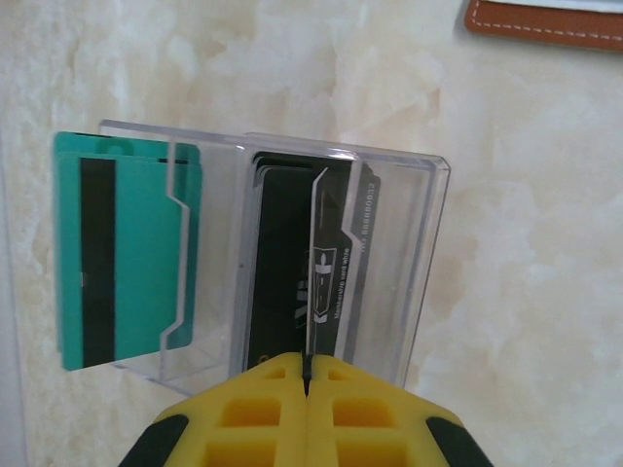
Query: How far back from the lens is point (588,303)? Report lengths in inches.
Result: 4.9 inches
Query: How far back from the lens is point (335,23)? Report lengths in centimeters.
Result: 15.6 centimeters
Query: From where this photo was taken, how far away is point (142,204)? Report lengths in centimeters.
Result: 15.0 centimeters
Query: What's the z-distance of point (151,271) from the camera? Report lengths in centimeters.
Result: 15.9 centimeters
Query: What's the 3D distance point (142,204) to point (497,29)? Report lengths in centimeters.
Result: 14.0 centimeters
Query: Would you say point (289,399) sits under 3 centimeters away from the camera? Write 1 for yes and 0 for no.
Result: 0
